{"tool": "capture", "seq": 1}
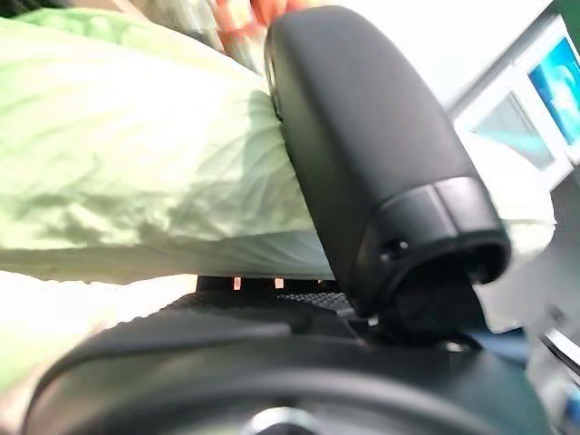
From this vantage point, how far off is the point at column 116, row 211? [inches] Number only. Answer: 3.2
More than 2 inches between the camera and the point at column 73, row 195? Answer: Yes
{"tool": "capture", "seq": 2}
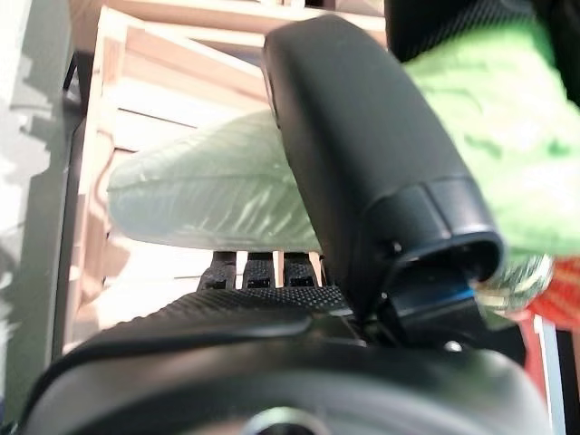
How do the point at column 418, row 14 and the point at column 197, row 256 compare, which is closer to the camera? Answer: point at column 418, row 14
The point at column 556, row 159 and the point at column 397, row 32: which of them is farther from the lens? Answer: point at column 397, row 32
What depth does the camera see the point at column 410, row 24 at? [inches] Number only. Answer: 5.9
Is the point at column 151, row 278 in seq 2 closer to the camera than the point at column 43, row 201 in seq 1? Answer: No
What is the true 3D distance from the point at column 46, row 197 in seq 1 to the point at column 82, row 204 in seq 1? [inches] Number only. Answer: 0.4
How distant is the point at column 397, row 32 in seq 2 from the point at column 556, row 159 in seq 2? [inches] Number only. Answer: 4.6
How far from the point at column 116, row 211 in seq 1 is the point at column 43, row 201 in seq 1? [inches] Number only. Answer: 0.8
